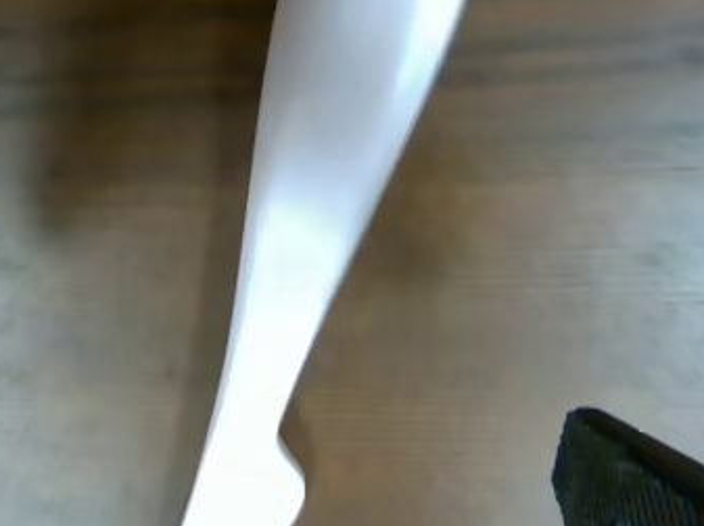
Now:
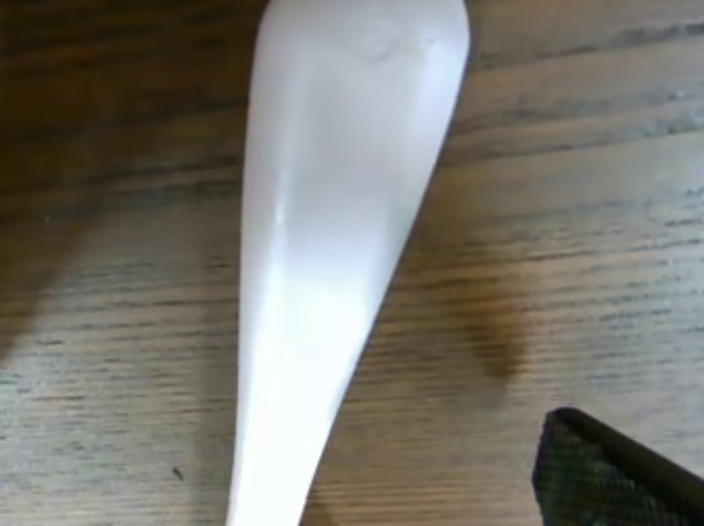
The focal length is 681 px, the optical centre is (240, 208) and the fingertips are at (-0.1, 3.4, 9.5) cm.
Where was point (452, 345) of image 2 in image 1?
[432, 261]
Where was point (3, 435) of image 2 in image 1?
[6, 326]
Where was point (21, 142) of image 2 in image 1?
[62, 35]
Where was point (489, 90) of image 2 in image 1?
[488, 19]
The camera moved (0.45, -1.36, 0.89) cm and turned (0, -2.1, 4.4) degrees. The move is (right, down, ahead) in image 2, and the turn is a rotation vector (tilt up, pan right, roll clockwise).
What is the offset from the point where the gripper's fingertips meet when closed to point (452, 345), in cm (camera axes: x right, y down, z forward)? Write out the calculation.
In image 1: (432, 261)
Lens distortion: small
With the camera's turn undone = (432, 261) rotated by (0, 2.1, -4.4) degrees = (463, 246)
Shift in y = 246 − 345 = -99 px
Pixels from centre = 246 − 208 = 38 px
Depth = (focal length × move down − pixels from centre × move ahead) ÷ shift = (681 × (-1.36) − 38 × 0.89) ÷ (-99) = (-926.16 − 33.82) ÷ (-99) = -959.98 ÷ (-99) = 9.7 cm
Right of the camera = (x − centre x) × depth ÷ focal length = (452 − 240) × 9.7 ÷ 681 = 3.0 cm
Down from the camera = (y − centre y) × depth ÷ focal length = (345 − 208) × 9.7 ÷ 681 = 2.0 cm
From the fingertips = (right, down, depth) − fingertips = (3.0, 2.0, 9.7) − (-0.1, 3.4, 9.5) = (3.1, -1.4, 0.2) cm
Would the fingertips close on that exact spot? maybe
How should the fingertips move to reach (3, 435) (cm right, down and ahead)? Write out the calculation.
In image 1: (6, 326)
Lens distortion: small
With the camera's turn undone = (6, 326) rotated by (0, 2.1, -4.4) degrees = (43, 341)
Shift in y = 341 − 435 = -94 px
Pixels from centre = 341 − 208 = 133 px
Depth = (focal length × move down − pixels from centre × move ahead) ÷ shift = (681 × (-1.36) − 133 × 0.89) ÷ (-94) = (-926.16 − 118.37) ÷ (-94) = -1044.53 ÷ (-94) = 11.1 cm
Right of the camera = (x − centre x) × depth ÷ focal length = (3 − 240) × 11.1 ÷ 681 = -3.9 cm
Down from the camera = (y − centre y) × depth ÷ focal length = (435 − 208) × 11.1 ÷ 681 = 3.7 cm
From the fingertips = (right, down, depth) − fingertips = (-3.9, 3.7, 11.1) − (-0.1, 3.4, 9.5) = (-3.8, 0.3, 1.6) cm
Would the fingertips close on that exact spot? maybe
